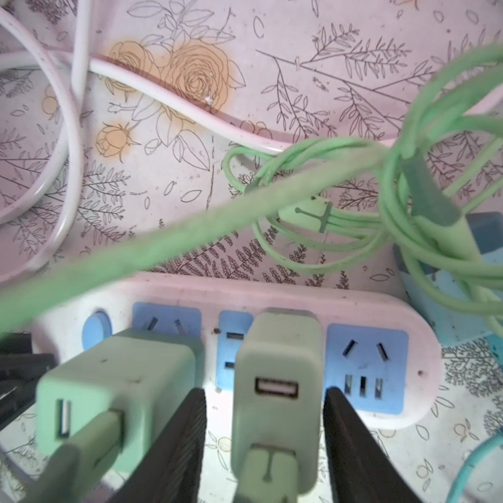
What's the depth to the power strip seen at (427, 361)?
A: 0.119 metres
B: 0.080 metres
A
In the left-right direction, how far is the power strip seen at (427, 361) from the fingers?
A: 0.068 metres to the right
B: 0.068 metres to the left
A
